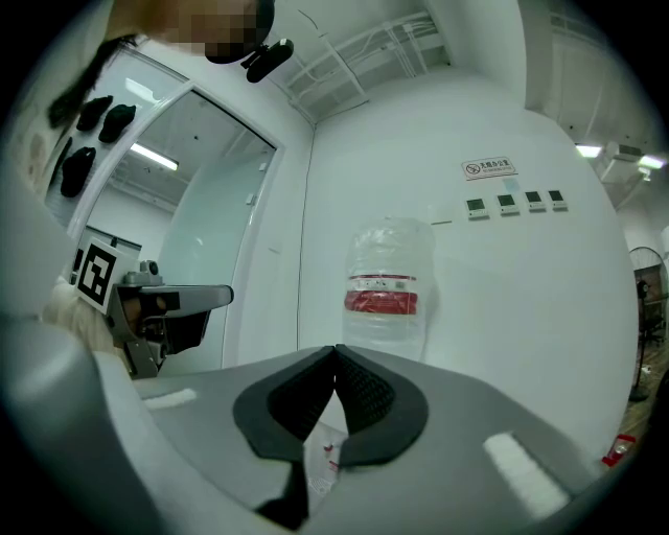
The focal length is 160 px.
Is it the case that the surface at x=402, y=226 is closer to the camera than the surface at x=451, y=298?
Yes.
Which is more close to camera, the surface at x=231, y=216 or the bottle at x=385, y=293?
The bottle at x=385, y=293.
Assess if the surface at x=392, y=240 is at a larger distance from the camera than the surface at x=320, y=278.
No.
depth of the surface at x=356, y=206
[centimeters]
88.3 cm.
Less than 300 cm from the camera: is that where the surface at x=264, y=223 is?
Yes.
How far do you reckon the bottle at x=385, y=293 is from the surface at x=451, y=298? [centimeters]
31.8 cm.
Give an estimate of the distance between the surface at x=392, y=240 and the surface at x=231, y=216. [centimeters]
115.3 cm.
